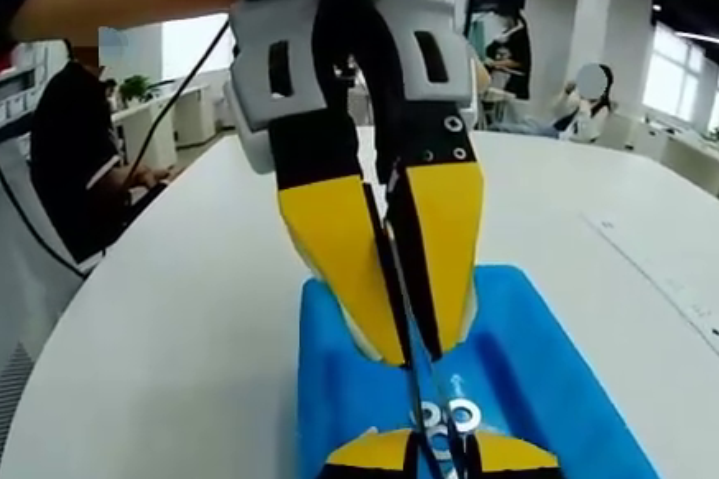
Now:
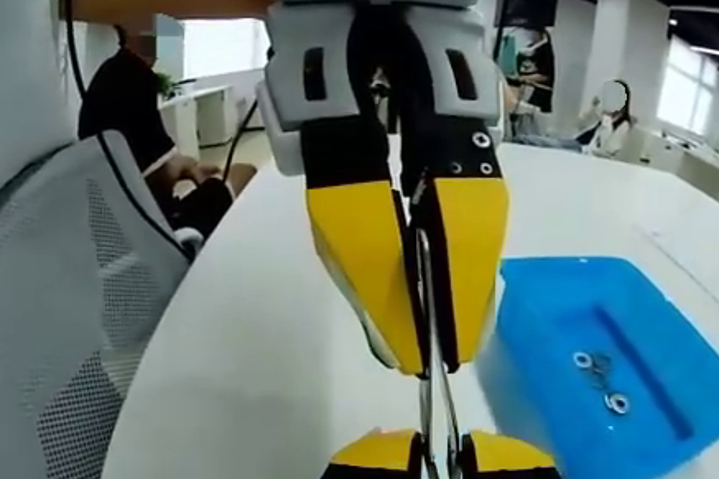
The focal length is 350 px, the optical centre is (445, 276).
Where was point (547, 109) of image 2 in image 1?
[523, 96]
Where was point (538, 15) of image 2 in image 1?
[510, 0]
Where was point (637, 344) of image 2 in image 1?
[526, 392]
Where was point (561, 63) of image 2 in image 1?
[538, 49]
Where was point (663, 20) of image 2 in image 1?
[646, 6]
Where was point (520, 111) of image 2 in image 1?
[495, 98]
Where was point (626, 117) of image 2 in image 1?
[605, 103]
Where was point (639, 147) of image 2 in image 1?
[624, 134]
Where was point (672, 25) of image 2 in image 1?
[655, 11]
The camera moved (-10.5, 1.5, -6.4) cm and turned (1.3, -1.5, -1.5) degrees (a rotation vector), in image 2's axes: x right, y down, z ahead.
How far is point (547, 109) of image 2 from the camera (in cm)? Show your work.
In image 1: (523, 96)
Lens distortion: too large to triangulate
Depth by eye ≈ 237.8 cm
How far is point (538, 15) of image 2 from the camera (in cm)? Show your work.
In image 1: (510, 0)
Lens distortion: too large to triangulate
Depth by eye ≈ 146.7 cm
